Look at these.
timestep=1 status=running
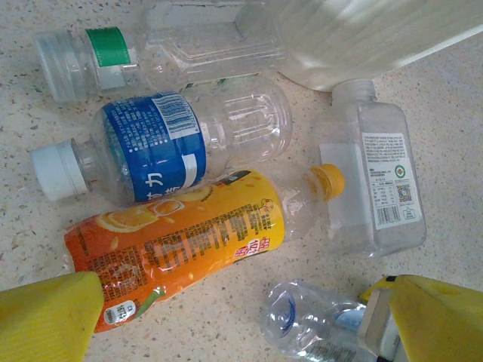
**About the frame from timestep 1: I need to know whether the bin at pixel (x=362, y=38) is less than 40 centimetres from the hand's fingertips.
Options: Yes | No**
Yes

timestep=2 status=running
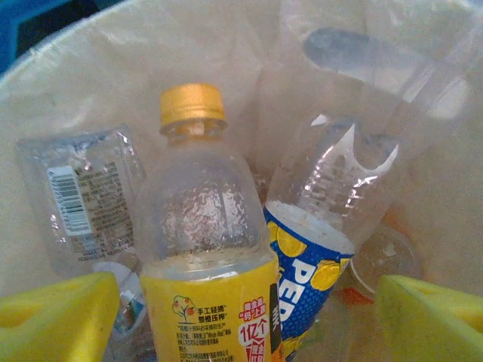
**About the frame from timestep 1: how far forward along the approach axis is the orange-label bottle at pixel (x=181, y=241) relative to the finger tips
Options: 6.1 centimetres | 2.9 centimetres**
6.1 centimetres

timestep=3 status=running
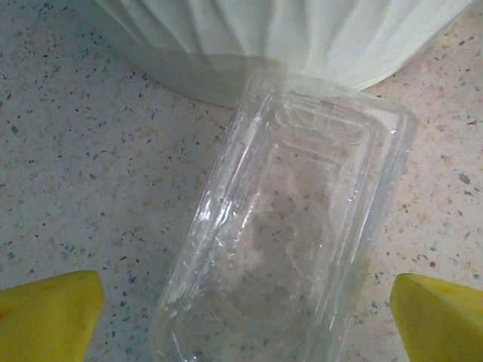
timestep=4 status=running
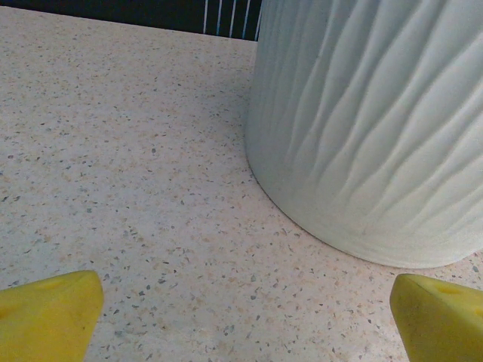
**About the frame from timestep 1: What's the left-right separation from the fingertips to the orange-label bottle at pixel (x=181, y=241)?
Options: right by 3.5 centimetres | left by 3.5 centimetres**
left by 3.5 centimetres

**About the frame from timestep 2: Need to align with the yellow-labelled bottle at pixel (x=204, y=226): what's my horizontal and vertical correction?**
left by 1.6 centimetres; up by 0.5 centimetres

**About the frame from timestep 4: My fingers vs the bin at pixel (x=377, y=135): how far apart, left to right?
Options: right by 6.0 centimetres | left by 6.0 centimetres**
right by 6.0 centimetres

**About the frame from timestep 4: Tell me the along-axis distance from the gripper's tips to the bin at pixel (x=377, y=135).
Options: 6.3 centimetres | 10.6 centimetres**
6.3 centimetres

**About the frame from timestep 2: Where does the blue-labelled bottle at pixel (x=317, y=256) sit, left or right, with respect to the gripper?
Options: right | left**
right

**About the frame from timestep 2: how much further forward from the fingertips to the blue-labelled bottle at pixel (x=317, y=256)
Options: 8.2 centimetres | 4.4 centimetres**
4.4 centimetres

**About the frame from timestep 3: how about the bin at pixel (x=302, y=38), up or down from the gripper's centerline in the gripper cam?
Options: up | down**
up

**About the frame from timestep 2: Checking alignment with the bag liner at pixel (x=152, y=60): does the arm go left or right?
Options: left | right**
left

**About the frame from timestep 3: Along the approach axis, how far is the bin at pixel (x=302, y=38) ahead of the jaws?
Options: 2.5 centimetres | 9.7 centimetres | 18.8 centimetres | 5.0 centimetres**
2.5 centimetres

